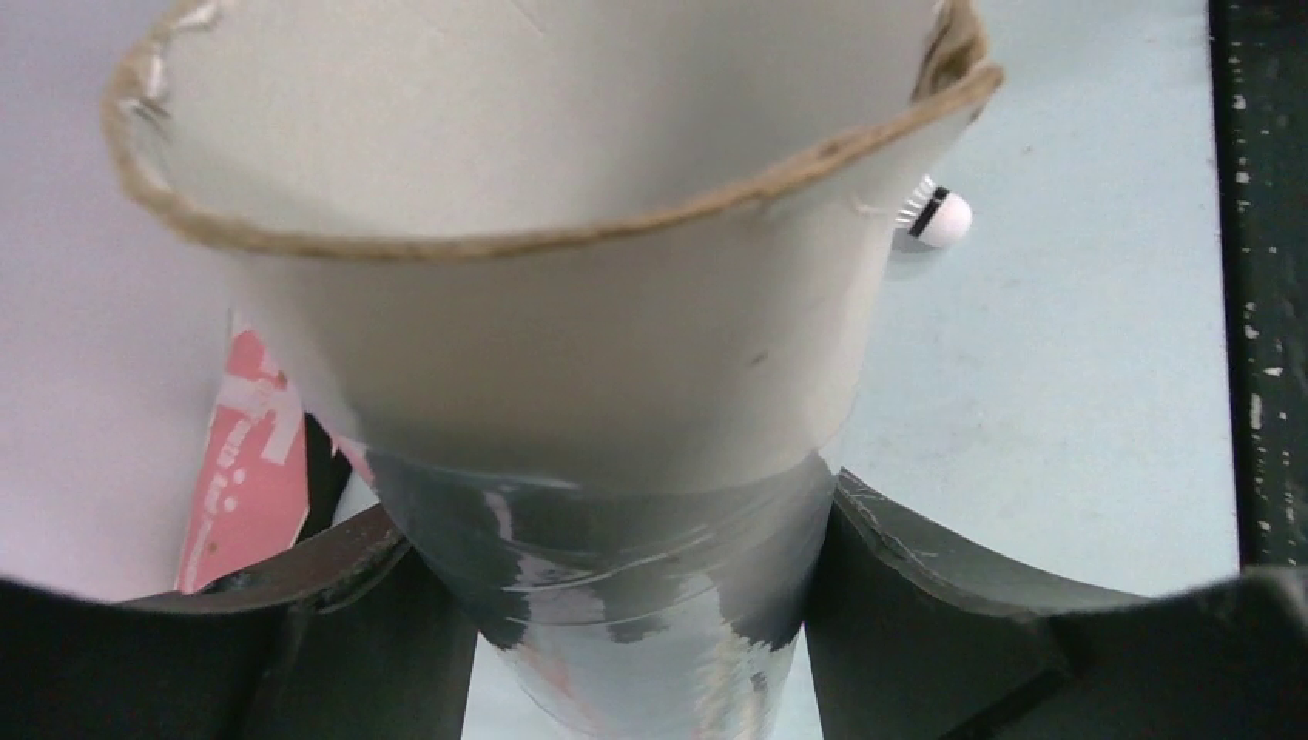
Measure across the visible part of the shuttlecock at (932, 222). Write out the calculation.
Real size: about 2.6 cm
Endpoints: (921, 240), (950, 193)
Size in the image = sqrt((950 - 921)^2 + (240 - 193)^2) = 55 px
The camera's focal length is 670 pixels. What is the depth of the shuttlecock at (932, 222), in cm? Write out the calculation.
Distance = focal length * real size / size in the image = 670 * 2.6 / 55 = 31.7 cm
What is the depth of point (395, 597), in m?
0.080
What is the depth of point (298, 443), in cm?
51.5
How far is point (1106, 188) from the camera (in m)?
0.304
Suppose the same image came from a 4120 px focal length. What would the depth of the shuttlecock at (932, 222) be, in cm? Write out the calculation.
Distance = focal length * real size / size in the image = 4120 * 2.6 / 55 = 194.8 cm
